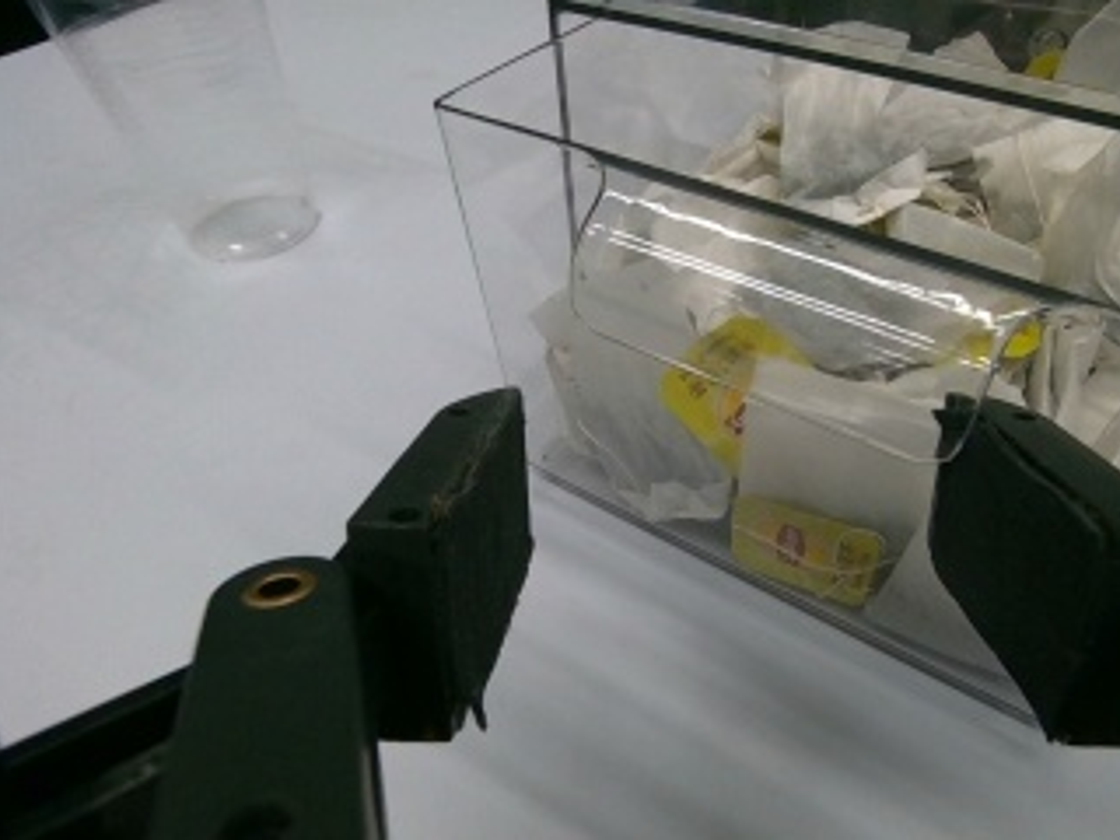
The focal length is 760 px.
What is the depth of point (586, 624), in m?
0.18
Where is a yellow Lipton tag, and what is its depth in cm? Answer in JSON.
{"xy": [701, 390], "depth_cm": 14.1}
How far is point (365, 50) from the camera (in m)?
0.41
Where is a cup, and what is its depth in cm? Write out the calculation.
Position in the image: (169, 57)
Edge pixels: (131, 143), (271, 50)
Size in pixels = √((271 − 131)² + (143 − 50)²) = 168 px
Real size ≈ 5.4 cm
Depth = focal length × real size / size in pixels = 760 × 5.4 / 168 = 24.4 cm
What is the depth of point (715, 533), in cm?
17.7
